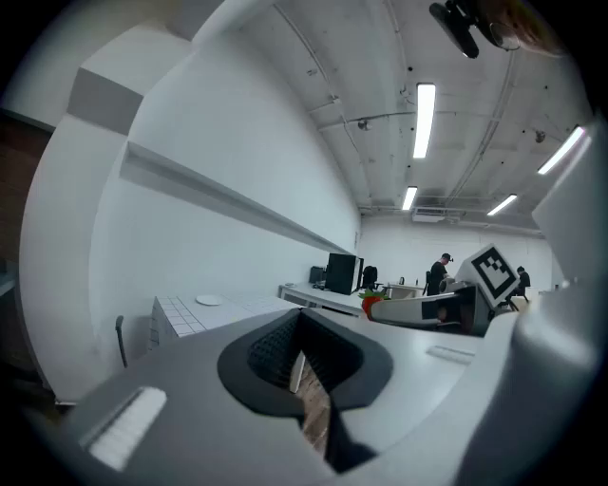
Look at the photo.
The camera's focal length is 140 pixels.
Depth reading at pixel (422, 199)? Pixel (422, 199) sits about 11.4 ft away.
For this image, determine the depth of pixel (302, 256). Depth: 6.4 ft.
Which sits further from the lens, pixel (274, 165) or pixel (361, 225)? I think pixel (361, 225).
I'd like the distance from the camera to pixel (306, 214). 5.5 ft.
